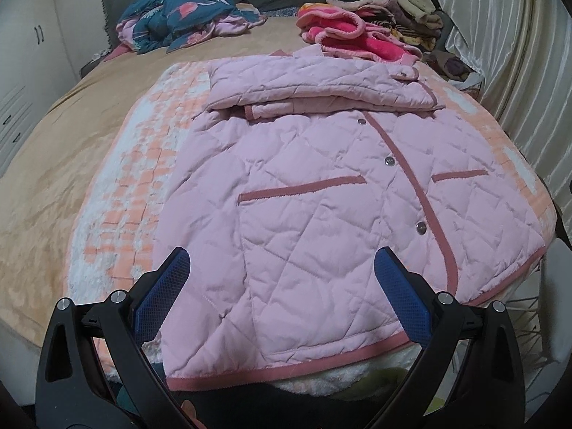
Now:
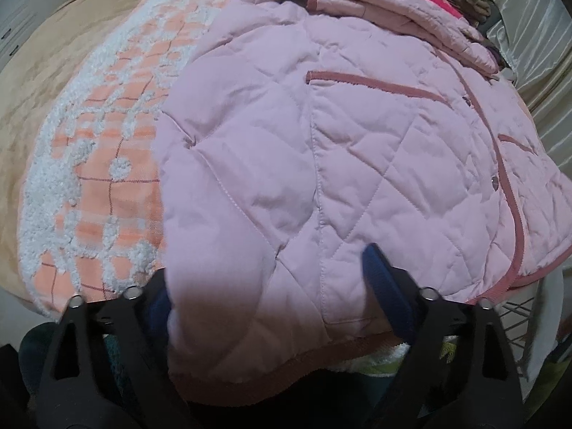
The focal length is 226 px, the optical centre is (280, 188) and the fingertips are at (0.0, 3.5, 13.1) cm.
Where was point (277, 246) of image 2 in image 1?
[223, 310]
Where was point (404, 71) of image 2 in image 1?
[320, 163]
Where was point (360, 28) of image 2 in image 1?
[287, 129]
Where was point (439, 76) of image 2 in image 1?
[358, 150]
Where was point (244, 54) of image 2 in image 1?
[198, 188]
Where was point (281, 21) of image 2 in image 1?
[223, 147]
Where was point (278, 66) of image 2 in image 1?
[219, 196]
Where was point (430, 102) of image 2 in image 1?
[334, 188]
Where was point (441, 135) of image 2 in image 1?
[340, 216]
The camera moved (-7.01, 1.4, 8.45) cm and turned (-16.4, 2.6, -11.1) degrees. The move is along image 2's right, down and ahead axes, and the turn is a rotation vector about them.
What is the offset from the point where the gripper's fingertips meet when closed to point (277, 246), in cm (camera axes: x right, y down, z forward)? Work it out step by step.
In image 1: (223, 310)
Lens distortion: too large to triangulate
Estimated depth ≈ 10.7 cm
Right of the camera = (x − centre x) × depth / focal length = (277 − 280) × 10.7 / 226 = -0.1 cm
Down from the camera = (y − centre y) × depth / focal length = (246 − 188) × 10.7 / 226 = 2.7 cm
From the fingertips = (right, down, depth) − fingertips = (-0.1, 2.7, 10.7) − (0.0, 3.5, 13.1) = (-0.1, -0.8, -2.4) cm
Between the fingers? maybe
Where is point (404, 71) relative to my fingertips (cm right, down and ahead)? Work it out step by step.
In image 1: (320, 163)
Lens distortion: too large to triangulate
Estimated depth ≈ 16.8 cm
Right of the camera ≈ 11.7 cm
Down from the camera ≈ -11.0 cm
From the fingertips = (right, down, depth) − fingertips = (11.7, -11.0, 16.8) − (0.0, 3.5, 13.1) = (11.7, -14.5, 3.7) cm
Between the fingers? no
